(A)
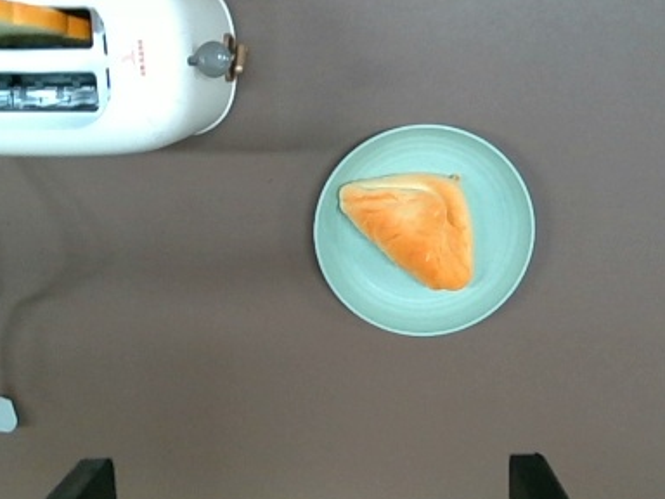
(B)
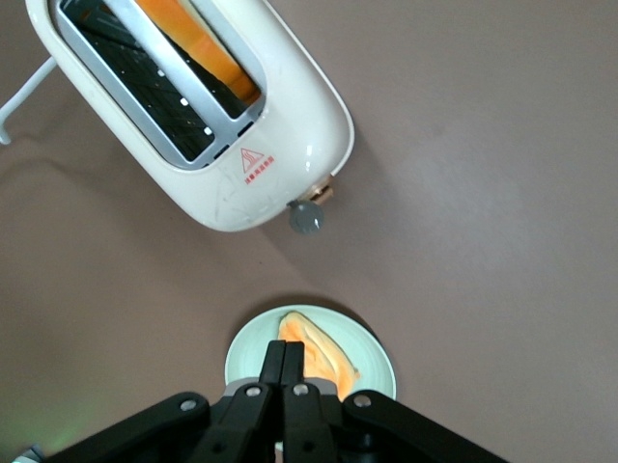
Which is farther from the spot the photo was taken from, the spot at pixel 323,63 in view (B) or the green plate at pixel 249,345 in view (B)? The green plate at pixel 249,345 in view (B).
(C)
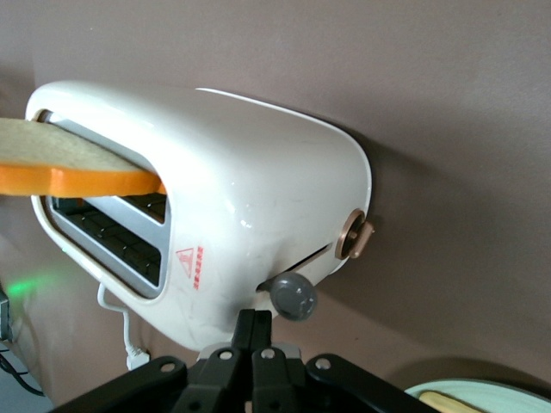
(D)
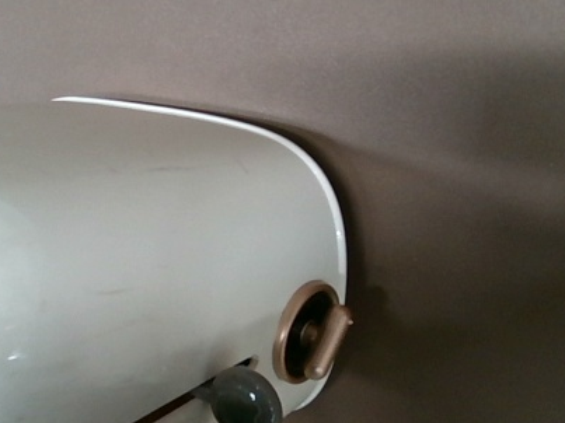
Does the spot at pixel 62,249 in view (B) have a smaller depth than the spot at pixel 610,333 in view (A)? Yes.
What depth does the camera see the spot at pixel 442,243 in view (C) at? 254 mm.
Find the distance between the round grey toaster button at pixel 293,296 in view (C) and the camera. 154 mm.
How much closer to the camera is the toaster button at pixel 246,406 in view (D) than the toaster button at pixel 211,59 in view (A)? 308 mm.
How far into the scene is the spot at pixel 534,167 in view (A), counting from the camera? 603 mm.
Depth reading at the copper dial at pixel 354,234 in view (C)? 243 mm.
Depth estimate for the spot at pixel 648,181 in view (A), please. 598 mm.
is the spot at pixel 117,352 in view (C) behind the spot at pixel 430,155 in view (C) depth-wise Yes.
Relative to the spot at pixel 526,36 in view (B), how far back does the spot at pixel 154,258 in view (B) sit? 111 mm.
